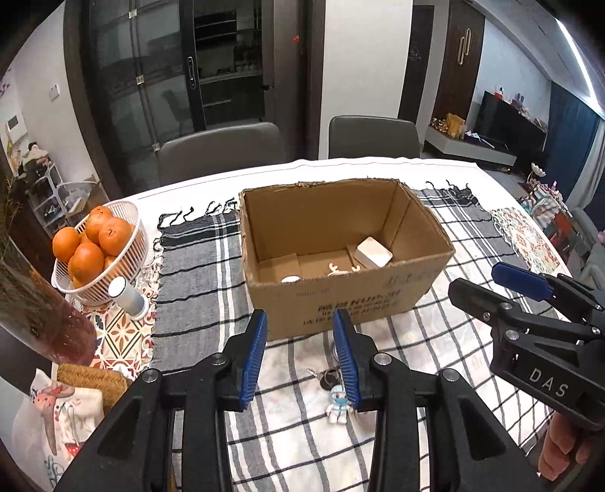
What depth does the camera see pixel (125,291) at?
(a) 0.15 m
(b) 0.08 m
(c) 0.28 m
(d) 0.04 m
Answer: c
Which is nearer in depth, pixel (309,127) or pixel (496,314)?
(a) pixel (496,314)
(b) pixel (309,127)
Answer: a
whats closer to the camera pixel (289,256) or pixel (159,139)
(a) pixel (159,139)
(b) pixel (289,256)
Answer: b
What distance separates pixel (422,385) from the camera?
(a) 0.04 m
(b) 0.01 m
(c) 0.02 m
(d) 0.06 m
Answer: d
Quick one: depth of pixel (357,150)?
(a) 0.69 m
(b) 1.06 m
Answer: a
